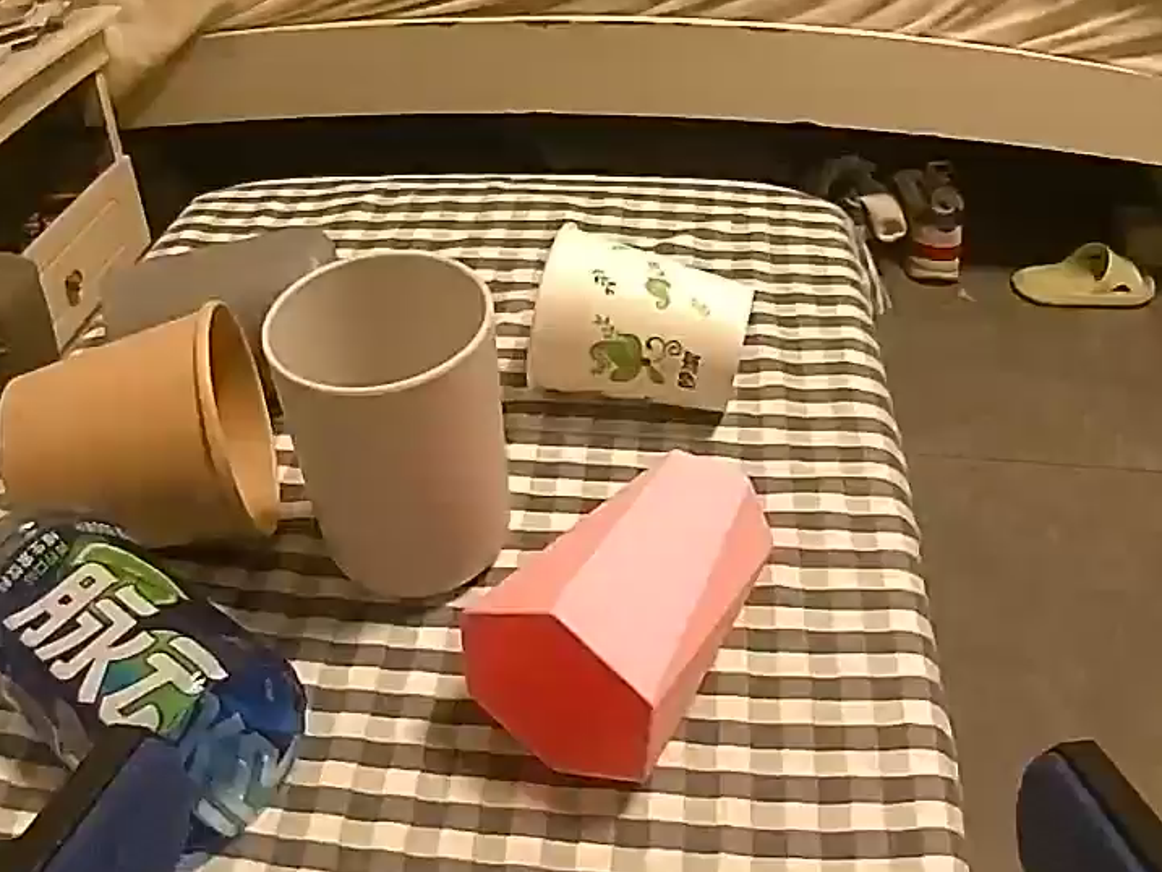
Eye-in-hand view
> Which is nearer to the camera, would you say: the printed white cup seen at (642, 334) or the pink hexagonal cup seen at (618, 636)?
From the camera's viewpoint, the closer of the printed white cup seen at (642, 334) and the pink hexagonal cup seen at (618, 636) is the pink hexagonal cup.
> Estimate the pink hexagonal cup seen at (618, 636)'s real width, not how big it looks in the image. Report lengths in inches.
A grasp on the pink hexagonal cup seen at (618, 636) requires a jaw opening of about 2.3 inches.
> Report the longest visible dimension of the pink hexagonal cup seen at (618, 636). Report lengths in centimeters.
The longest visible dimension of the pink hexagonal cup seen at (618, 636) is 10.6 centimeters.
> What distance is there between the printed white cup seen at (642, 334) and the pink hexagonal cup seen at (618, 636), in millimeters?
The pink hexagonal cup seen at (618, 636) lies at a distance from the printed white cup seen at (642, 334) of about 155 millimeters.
